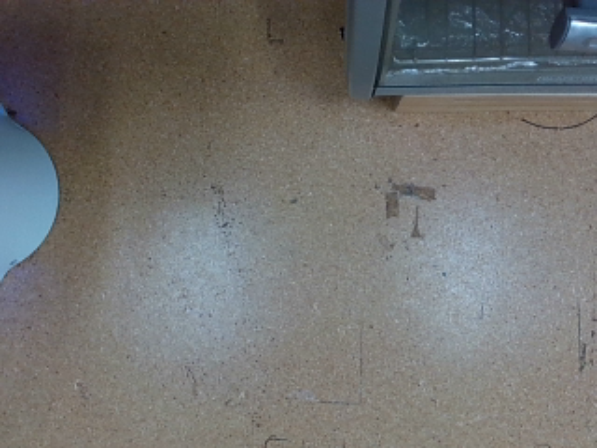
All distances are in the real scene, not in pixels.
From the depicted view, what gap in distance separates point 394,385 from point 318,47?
1.024 ft

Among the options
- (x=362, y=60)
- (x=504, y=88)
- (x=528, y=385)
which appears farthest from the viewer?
(x=528, y=385)

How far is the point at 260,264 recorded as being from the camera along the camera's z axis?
519 mm

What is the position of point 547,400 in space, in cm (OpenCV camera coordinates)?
(21.3, 15.8, 50.9)

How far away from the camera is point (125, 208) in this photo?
52.4 centimetres

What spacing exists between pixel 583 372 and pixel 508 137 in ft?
0.716

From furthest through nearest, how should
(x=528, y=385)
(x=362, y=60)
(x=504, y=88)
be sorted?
1. (x=528, y=385)
2. (x=504, y=88)
3. (x=362, y=60)

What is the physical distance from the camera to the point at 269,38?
52.0cm

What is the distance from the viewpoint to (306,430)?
51.7 cm

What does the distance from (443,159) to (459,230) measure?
2.57 inches

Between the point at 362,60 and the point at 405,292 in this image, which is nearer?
the point at 362,60

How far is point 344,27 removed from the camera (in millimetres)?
518

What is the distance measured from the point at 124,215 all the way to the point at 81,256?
2.14 inches

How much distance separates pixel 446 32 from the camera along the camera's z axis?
43.4cm

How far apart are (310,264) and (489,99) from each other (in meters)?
0.209

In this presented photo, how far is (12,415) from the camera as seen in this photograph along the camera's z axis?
0.526 m

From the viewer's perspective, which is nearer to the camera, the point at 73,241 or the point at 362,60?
the point at 362,60

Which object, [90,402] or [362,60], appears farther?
[90,402]

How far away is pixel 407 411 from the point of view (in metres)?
0.513

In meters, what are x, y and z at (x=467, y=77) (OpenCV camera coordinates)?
(0.120, -0.108, 0.431)

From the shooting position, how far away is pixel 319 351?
1.695 ft

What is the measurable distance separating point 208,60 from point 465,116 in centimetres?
23.8

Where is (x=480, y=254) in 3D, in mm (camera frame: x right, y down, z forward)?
(155, 30, 512)
